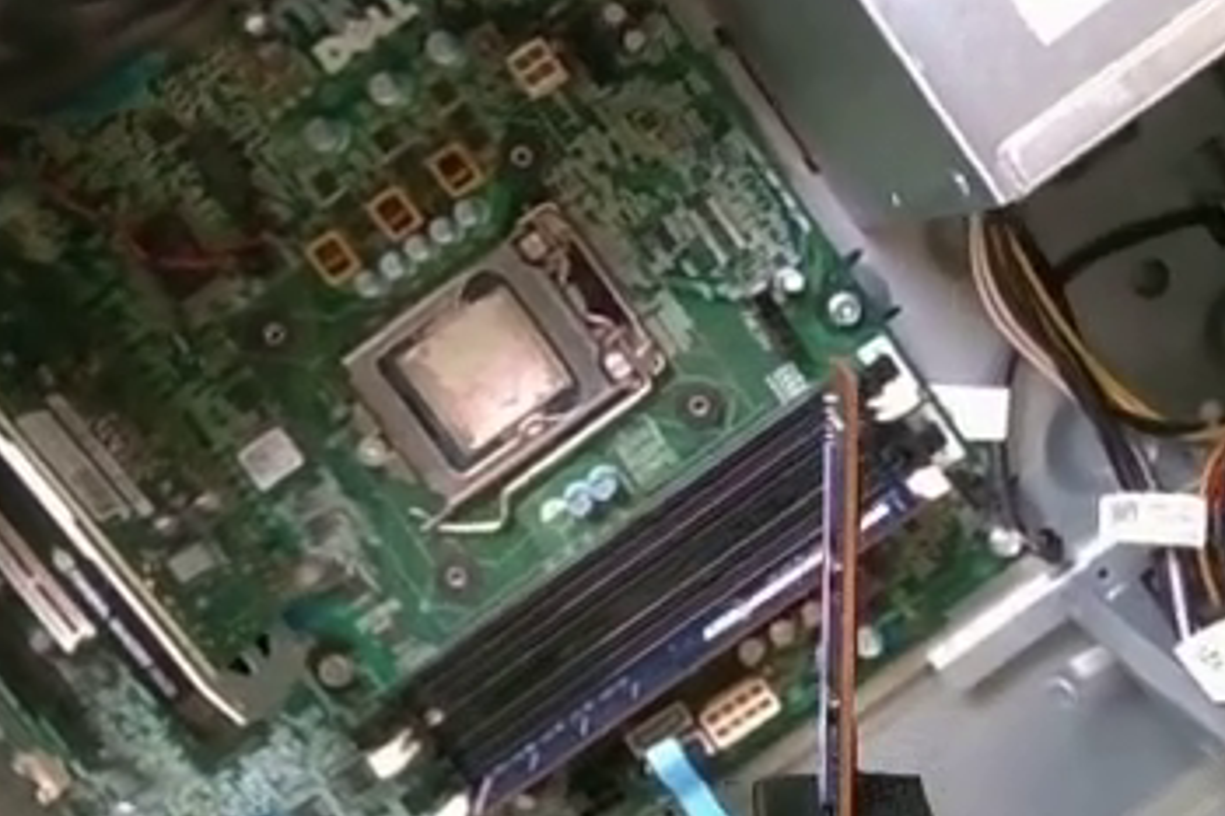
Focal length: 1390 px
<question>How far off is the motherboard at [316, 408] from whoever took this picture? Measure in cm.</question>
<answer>Roughly 34.4 cm</answer>
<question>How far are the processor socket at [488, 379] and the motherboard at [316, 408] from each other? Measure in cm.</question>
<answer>Roughly 4.4 cm</answer>
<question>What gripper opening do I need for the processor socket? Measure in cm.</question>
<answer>Roughly 6.7 cm</answer>
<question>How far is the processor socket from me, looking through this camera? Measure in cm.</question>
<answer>Roughly 34.0 cm</answer>
